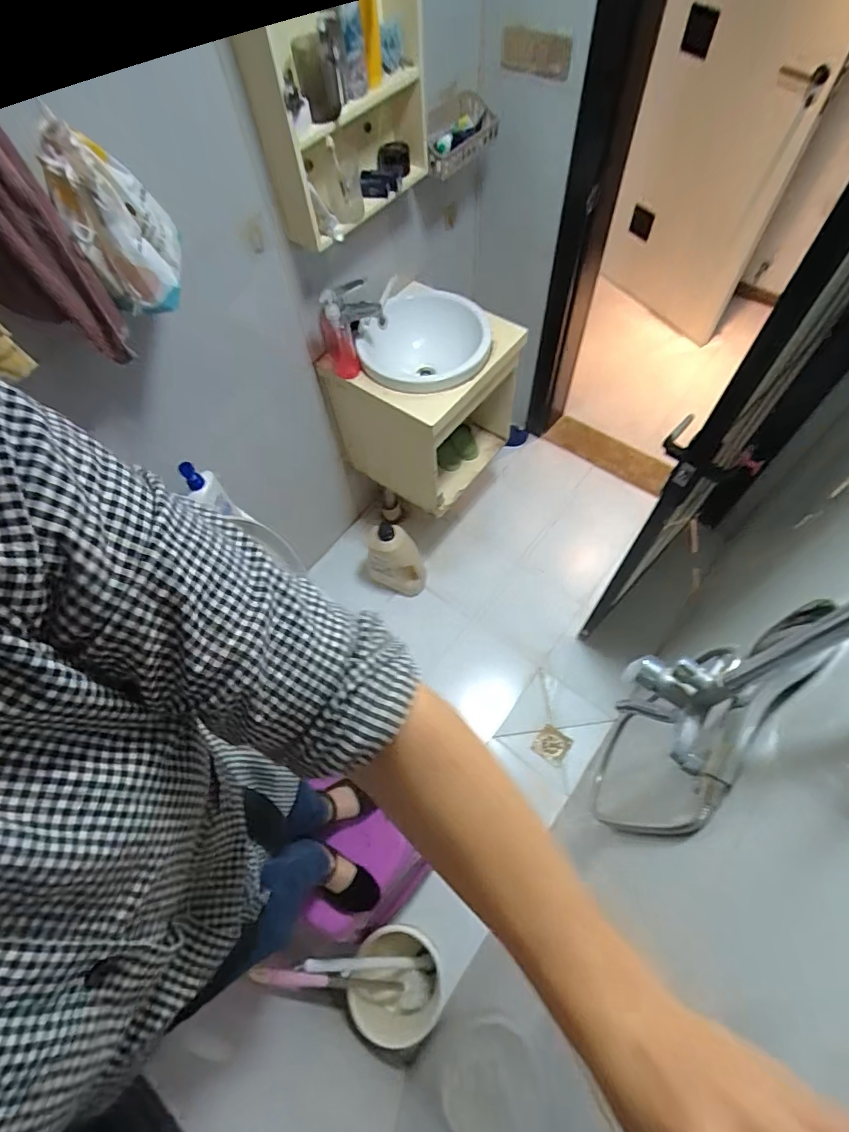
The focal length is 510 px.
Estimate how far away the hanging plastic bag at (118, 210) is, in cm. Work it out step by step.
Opposite edges: (43, 108), (173, 308)
Physical size ≈ 32.6 cm
Size in the image = √((173 - 43)² + (308 - 108)²) = 239 px
Depth = focal length × physical size / size in the image = 510 × 32.6 / 239 = 69.6 cm
